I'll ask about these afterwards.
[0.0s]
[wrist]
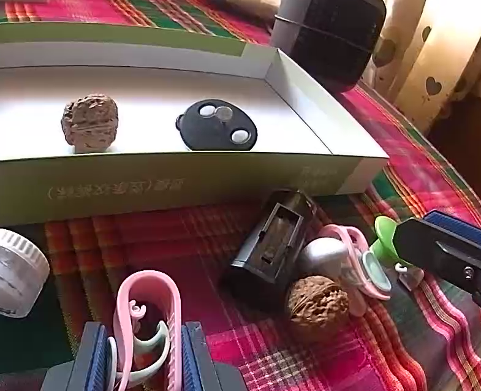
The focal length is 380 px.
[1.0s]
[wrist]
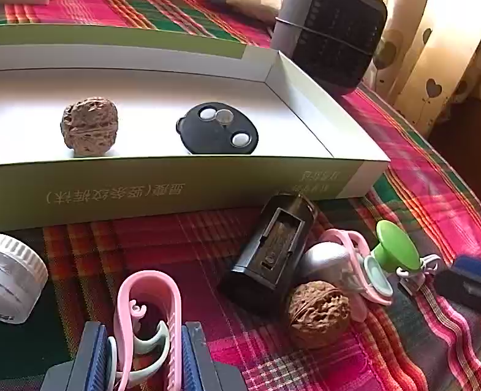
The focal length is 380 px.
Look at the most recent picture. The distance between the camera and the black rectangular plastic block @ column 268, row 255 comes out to 155 mm.
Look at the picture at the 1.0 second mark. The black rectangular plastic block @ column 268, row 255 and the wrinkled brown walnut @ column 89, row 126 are 98 mm apart.
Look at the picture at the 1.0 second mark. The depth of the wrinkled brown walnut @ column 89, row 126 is 162 mm.
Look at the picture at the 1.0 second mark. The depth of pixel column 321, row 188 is 227 mm.
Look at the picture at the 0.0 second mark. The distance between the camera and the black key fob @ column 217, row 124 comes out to 214 mm.
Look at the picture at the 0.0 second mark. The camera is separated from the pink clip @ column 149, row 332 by 121 mm.
